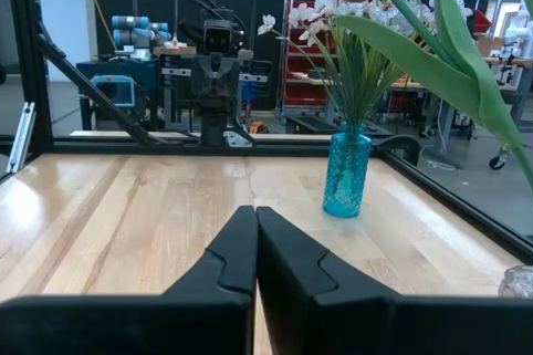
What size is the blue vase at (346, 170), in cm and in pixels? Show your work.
Physical span ~ 13.1 cm
Edge pixels: (338, 216), (354, 126)
Span in pixels = sqrt((354 - 338)**2 + (216 - 126)**2) = 91 px
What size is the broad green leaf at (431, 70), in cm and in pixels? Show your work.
Physical span ~ 8.2 cm
Edge pixels: (349, 15), (478, 102)
Span in pixels = sqrt((478 - 349)**2 + (102 - 15)**2) = 156 px
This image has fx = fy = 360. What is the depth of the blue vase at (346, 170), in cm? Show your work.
Distance = focal length * physical span / span in pixels = 360 * 13.1 / 91 = 51.8 cm
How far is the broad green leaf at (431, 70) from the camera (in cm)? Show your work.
Distance = focal length * physical span / span in pixels = 360 * 8.2 / 156 = 18.9 cm
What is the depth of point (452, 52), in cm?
18.7
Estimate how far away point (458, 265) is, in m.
0.411
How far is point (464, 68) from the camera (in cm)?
18.3
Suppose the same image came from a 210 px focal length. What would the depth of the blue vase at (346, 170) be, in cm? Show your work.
Distance = focal length * physical span / span in pixels = 210 * 13.1 / 91 = 30.2 cm
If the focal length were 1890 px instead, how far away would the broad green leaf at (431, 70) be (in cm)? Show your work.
Distance = focal length * physical span / span in pixels = 1890 * 8.2 / 156 = 99.3 cm
